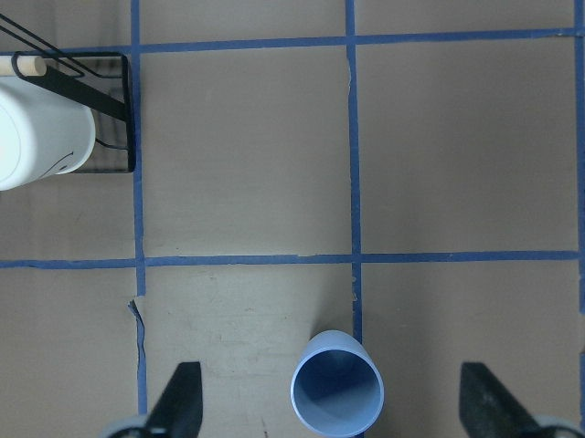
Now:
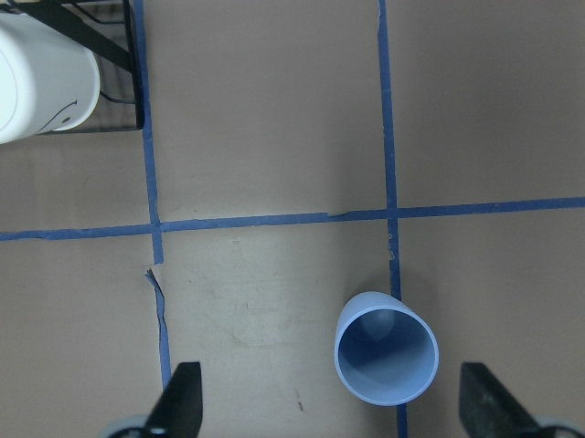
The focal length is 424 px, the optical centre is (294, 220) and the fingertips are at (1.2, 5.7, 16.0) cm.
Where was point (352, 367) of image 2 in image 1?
[310, 400]
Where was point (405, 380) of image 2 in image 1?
[355, 416]
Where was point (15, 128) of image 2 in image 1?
[18, 176]
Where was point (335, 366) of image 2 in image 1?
[291, 399]
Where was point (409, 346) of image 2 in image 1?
[361, 384]
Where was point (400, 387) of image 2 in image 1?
[350, 421]
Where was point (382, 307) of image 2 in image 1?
[335, 348]
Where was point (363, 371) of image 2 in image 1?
[319, 405]
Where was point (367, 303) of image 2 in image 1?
[326, 341]
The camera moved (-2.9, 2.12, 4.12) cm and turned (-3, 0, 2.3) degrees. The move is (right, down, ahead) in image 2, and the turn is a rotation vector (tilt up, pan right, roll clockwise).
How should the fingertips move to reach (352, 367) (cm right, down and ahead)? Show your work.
In image 1: (310, 400)
Lens distortion: small
Without the rotation = (310, 400) rotated by (3, 0, -2.3) degrees = (316, 374)
Disparity in x = 316 - 352 = -36 px
Pixels from centre = 316 - 294 = 22 px
Depth = (focal length * move right - pixels from centre * move ahead) / disparity = (424 * (-2.9) - 22 * 4.12) / (-36) = (-1229.6 - 90.64) / (-36) = -1320.24 / (-36) = 36.7 cm
Right of the camera = (x - centre x) * depth / focal length = (352 - 294) * 36.7 / 424 = 5.0 cm
Down from the camera = (y - centre y) * depth / focal length = (367 - 220) * 36.7 / 424 = 12.7 cm
Offset = (right, down, depth) - fingertips = (5.0, 12.7, 36.7) - (1.2, 5.7, 16.0) = (3.8, 7.0, 20.7) cm
Would closing now pinch that exact spot? no
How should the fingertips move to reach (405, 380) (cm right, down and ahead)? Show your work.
In image 1: (355, 416)
Lens distortion: small
Without the rotation = (355, 416) rotated by (3, 0, -2.3) degrees = (361, 387)
Disparity in x = 361 - 405 = -44 px
Pixels from centre = 361 - 294 = 67 px
Depth = (focal length * move right - pixels from centre * move ahead) / disparity = (424 * (-2.9) - 67 * 4.12) / (-44) = (-1229.6 - 276.04) / (-44) = -1505.64 / (-44) = 34.2 cm
Right of the camera = (x - centre x) * depth / focal length = (405 - 294) * 34.2 / 424 = 9.0 cm
Down from the camera = (y - centre y) * depth / focal length = (380 - 220) * 34.2 / 424 = 12.9 cm
Offset = (right, down, depth) - fingertips = (9.0, 12.9, 34.2) - (1.2, 5.7, 16.0) = (7.8, 7.2, 18.2) cm
Would closing now pinch that exact spot? no
